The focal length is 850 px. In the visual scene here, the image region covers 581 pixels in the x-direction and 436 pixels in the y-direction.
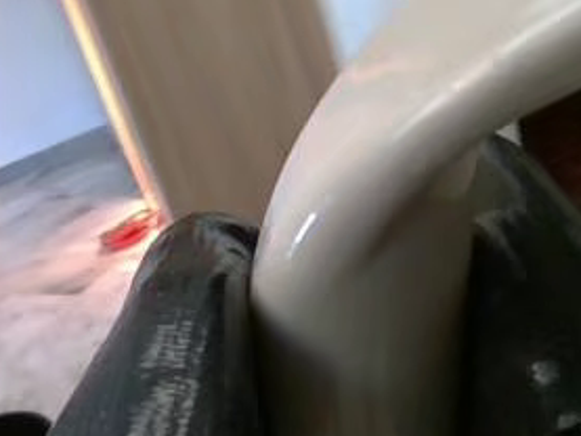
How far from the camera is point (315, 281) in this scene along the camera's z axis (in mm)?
67

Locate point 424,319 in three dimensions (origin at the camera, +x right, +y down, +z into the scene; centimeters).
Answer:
(1.1, 0.8, 7.0)

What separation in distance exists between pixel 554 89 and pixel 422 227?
1.4cm

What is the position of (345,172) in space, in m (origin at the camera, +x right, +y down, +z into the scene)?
(0.004, -0.003, 0.064)

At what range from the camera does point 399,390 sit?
0.074 m

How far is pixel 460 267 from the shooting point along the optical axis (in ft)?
0.228

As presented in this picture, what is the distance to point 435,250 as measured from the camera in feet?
0.218

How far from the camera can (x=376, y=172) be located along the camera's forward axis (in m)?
0.062

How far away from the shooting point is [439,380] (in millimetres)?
75

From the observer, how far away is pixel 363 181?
0.063 metres

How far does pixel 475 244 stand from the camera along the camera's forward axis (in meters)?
0.073

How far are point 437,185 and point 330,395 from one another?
22mm

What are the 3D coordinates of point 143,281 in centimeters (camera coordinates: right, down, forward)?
(-1.5, 0.6, 8.4)

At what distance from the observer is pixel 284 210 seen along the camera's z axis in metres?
0.070
